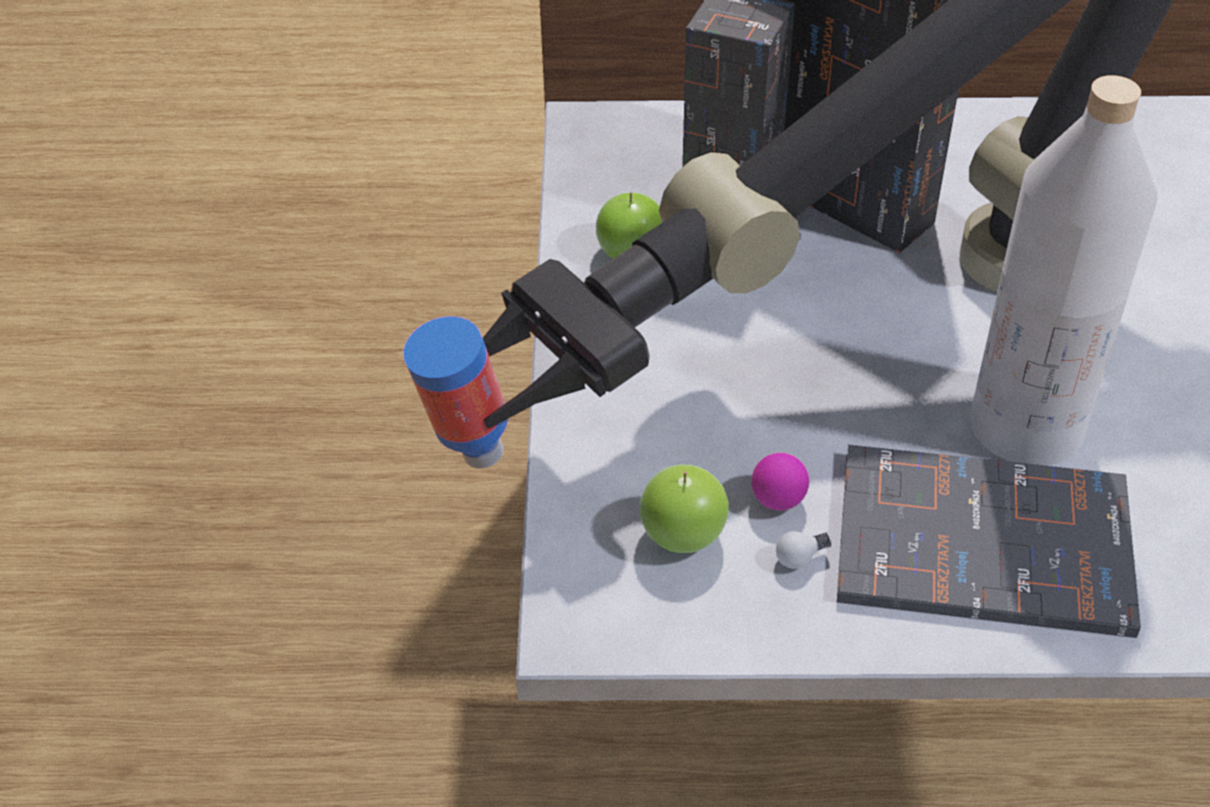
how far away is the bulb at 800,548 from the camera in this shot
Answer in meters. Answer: About 1.10 metres from the camera.
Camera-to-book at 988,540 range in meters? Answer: Around 1.11 metres.
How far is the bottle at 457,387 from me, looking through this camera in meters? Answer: Depth: 1.04 metres.
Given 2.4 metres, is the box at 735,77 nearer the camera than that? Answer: Yes
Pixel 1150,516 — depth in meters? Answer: Around 1.14 metres.
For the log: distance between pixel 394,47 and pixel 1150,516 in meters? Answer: Around 1.90 metres, point to point.
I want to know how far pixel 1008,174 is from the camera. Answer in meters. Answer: Maybe 1.25 metres.
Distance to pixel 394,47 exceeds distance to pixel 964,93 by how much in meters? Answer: Estimated 1.05 metres.
